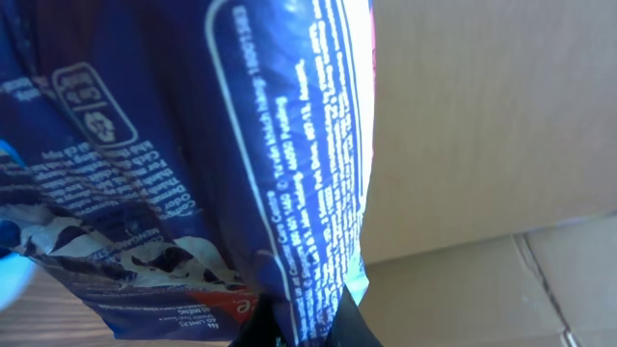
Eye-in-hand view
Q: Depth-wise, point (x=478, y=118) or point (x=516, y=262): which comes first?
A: Point (x=478, y=118).
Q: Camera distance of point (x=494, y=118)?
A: 33.6cm.
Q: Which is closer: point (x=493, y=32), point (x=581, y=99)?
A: Point (x=493, y=32).
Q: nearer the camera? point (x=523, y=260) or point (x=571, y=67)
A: Point (x=571, y=67).
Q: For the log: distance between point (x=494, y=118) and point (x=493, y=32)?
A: 12.0cm.
